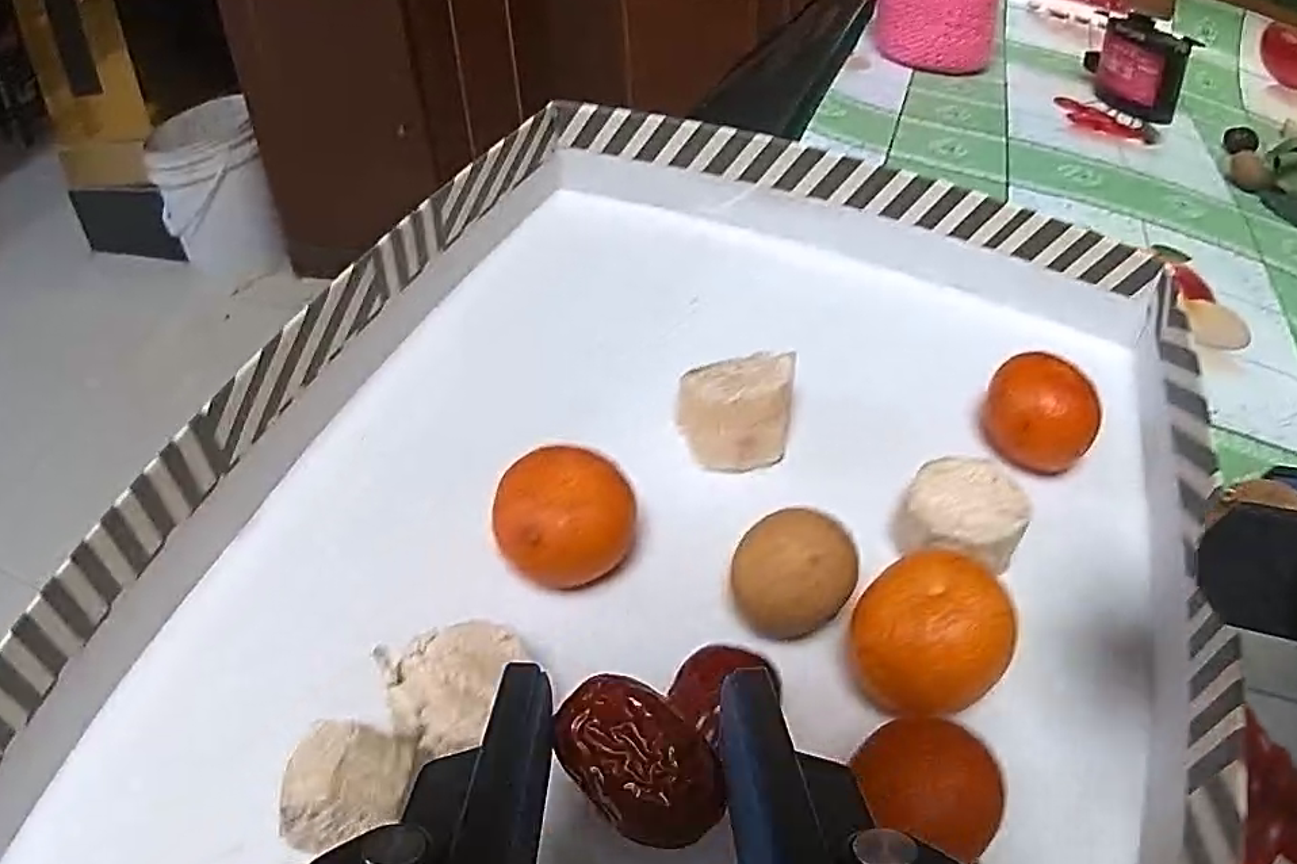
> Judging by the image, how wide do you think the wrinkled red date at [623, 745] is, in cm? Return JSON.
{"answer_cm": 1.9}
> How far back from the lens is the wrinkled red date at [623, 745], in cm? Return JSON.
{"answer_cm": 11.6}
